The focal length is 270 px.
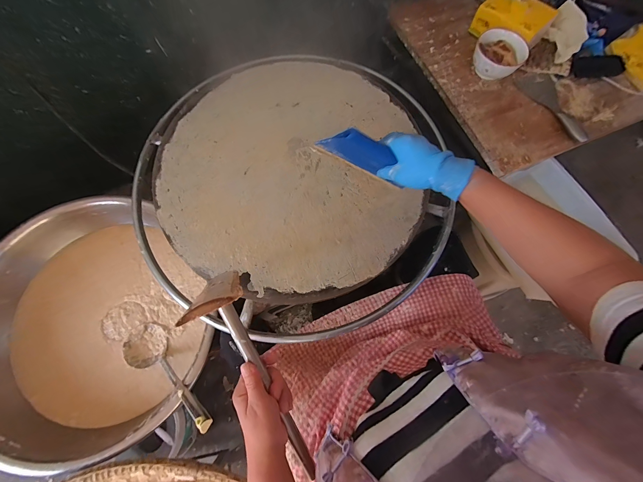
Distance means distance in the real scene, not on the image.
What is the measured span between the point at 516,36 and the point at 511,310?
36.12 inches

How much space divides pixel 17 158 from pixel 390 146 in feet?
3.96

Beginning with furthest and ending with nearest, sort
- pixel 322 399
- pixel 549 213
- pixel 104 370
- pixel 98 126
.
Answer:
1. pixel 98 126
2. pixel 104 370
3. pixel 322 399
4. pixel 549 213

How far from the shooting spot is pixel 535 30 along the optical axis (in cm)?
66.3

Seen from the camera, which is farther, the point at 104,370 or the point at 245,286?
the point at 104,370

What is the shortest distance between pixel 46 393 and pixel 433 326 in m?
0.93

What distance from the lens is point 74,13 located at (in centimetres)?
66.3

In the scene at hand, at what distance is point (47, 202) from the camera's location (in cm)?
104.1

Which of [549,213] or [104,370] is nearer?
[549,213]

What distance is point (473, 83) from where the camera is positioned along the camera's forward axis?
2.300 feet

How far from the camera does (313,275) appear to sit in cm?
51.9

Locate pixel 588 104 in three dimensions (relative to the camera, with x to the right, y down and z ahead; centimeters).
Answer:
(67.3, -34.5, 69.0)

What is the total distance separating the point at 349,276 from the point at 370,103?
0.41m

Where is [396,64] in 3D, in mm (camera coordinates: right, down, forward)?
(281, -658, 1021)

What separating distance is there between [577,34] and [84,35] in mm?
1247

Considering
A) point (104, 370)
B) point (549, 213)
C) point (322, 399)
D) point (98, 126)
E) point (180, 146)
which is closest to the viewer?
point (549, 213)

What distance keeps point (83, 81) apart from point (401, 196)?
3.150 feet

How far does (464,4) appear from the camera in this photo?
31.60 inches

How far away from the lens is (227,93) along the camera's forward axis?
64.3 centimetres

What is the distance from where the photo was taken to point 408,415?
27.6 cm

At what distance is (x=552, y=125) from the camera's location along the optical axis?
0.66 meters

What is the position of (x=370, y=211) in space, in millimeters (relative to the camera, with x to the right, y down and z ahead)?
(100, -60, 558)

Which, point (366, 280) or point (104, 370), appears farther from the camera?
point (104, 370)
